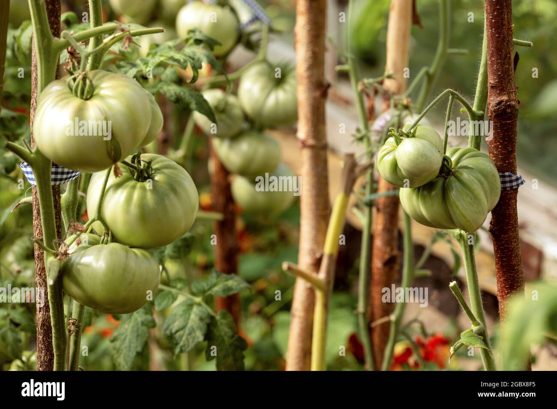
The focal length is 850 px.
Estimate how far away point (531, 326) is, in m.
0.424
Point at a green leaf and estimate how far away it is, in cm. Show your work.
Pixel: (131, 336)
Edge pixels: (116, 368), (148, 303)
Span in the image = sqrt((148 - 116)**2 + (368 - 303)**2) = 72 px
Physical span ~ 6.8 cm
Distance = focal length * physical span / span in the image = 850 * 6.8 / 72 = 80.3 cm
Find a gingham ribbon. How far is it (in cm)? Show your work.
Pixel: (55, 174)
Edge pixels: (21, 169), (78, 176)
Span in the image = sqrt((78 - 21)**2 + (176 - 169)**2) = 57 px
Physical span ~ 4.3 cm
Distance = focal length * physical span / span in the image = 850 * 4.3 / 57 = 64.1 cm
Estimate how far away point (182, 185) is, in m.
0.645
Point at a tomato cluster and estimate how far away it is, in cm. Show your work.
Pixel: (439, 179)
Edge pixels: (384, 145), (489, 211)
Span in the image = sqrt((489 - 384)**2 + (211 - 145)**2) = 124 px
Physical span ~ 9.1 cm
Distance = focal length * physical span / span in the image = 850 * 9.1 / 124 = 62.4 cm
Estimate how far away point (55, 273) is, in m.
0.602
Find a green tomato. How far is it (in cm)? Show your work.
Pixel: (94, 115)
Edge pixels: (34, 137), (151, 105)
Span in the image = sqrt((151 - 34)**2 + (137 - 105)**2) = 121 px
Physical span ~ 8.0 cm
Distance = focal length * physical span / span in the image = 850 * 8.0 / 121 = 56.2 cm
